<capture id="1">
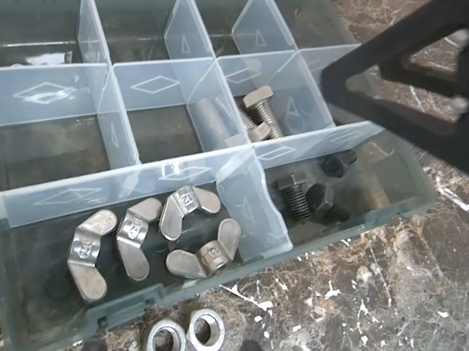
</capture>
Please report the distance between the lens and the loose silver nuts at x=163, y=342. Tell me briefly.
Approximately 218 millimeters.
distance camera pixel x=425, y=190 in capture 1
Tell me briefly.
303 millimeters from the camera.
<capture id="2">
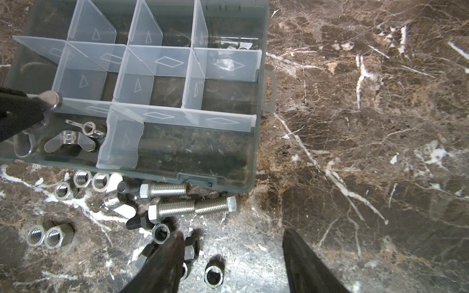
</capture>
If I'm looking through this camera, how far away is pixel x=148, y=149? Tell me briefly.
Somewhere near 215 millimeters.
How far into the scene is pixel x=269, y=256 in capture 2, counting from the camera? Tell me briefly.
Close to 185 millimeters.
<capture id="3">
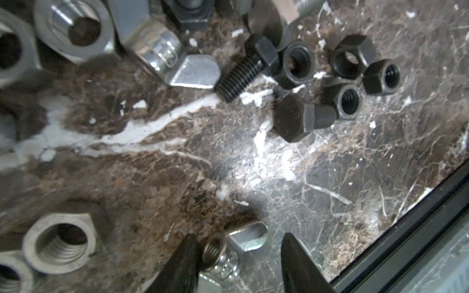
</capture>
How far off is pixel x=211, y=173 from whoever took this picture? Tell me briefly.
Depth: 98 millimeters.
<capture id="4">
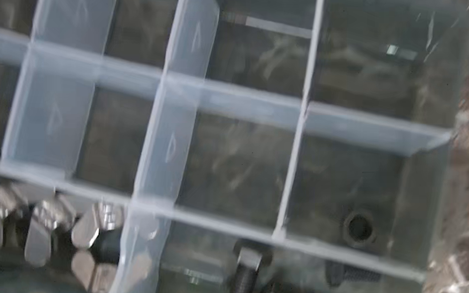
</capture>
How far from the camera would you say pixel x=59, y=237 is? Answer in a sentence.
It's about 230 millimeters away.
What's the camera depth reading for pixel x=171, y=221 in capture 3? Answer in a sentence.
Its depth is about 95 millimeters.
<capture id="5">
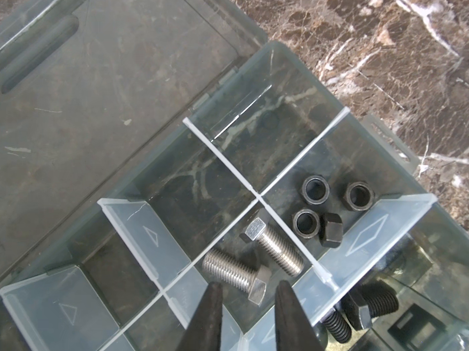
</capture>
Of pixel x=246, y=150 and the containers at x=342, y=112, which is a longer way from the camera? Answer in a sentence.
Pixel x=246, y=150 is further.
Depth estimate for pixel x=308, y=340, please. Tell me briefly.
About 65 millimeters.
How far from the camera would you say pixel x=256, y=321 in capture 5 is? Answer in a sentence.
The camera is 175 millimeters from pixel x=256, y=321 in capture 5.
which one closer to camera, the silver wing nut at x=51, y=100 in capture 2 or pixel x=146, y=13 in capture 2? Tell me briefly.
The silver wing nut at x=51, y=100 in capture 2, it seems.
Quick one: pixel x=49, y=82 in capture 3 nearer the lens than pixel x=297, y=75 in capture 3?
yes
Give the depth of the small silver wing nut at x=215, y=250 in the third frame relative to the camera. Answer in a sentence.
It's roughly 93 millimeters from the lens.
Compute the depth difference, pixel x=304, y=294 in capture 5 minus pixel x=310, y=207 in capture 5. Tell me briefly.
-30 millimeters, approximately.
